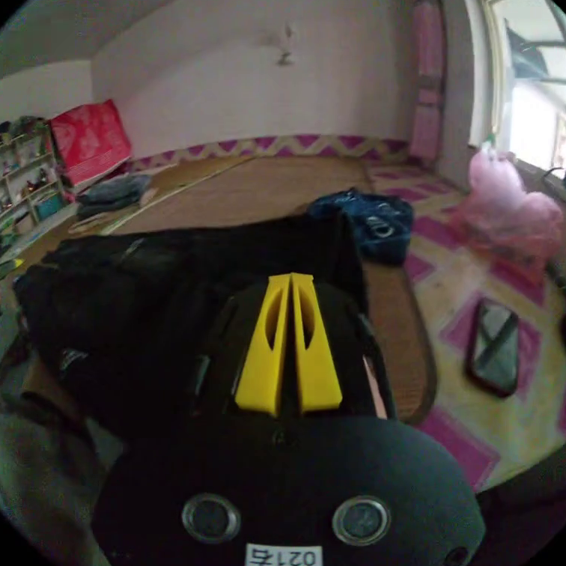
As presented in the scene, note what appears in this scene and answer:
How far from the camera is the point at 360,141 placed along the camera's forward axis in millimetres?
1494

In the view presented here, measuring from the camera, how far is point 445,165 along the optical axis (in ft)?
3.412

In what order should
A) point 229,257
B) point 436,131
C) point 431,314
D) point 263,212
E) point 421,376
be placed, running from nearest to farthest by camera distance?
point 421,376, point 431,314, point 229,257, point 263,212, point 436,131

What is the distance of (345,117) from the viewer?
1.400 meters

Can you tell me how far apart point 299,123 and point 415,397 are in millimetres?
2014

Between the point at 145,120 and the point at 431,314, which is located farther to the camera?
the point at 145,120

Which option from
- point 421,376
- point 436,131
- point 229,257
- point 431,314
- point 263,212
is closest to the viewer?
point 421,376

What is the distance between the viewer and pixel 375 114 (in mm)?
1315

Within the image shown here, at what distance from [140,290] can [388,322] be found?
43.5cm

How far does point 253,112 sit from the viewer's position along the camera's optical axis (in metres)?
1.548

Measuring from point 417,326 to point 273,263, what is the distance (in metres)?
0.265

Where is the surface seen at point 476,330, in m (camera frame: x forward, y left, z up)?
(0.259, -0.319, -0.082)

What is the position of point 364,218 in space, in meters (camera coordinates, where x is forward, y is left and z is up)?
(0.470, -0.193, 0.154)

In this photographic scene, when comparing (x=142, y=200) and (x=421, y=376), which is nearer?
(x=421, y=376)

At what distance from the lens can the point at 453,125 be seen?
872 millimetres

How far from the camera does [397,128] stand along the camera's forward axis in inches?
52.15

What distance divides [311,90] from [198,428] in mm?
2090

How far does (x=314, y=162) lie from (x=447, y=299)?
4.313ft

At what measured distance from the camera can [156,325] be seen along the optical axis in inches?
11.56

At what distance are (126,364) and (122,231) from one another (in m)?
0.592

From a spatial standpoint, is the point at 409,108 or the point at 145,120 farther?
the point at 145,120

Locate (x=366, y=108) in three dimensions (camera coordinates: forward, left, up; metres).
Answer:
(1.307, -0.673, 1.425)

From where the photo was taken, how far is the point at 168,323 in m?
0.295
